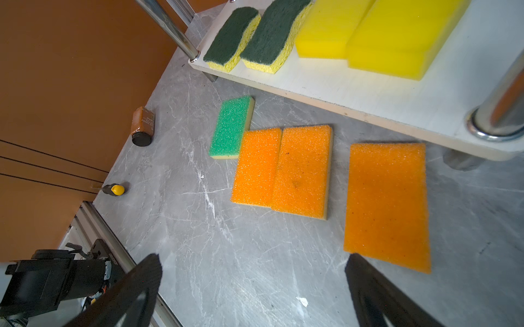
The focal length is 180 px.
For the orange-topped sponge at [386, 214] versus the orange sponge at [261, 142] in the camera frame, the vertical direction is down.
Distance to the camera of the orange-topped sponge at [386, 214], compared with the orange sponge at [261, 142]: closer.
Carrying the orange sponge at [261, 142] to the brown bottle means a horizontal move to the left in the frame.
